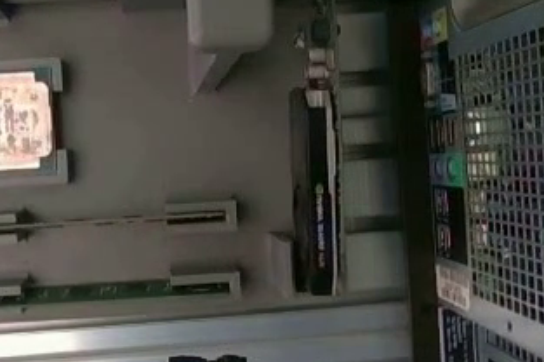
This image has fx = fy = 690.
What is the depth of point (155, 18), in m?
0.362
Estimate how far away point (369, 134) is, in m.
0.373
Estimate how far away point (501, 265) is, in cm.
28.9
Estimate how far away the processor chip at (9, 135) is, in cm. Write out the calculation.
Real span: about 4.9 cm
Edges: (7, 74), (11, 170)
Span in pixels = sqrt((11 - 7)^2 + (170 - 74)^2) = 96 px
Distance from the camera = focal length * real span / span in pixels = 690 * 4.9 / 96 = 35.2 cm
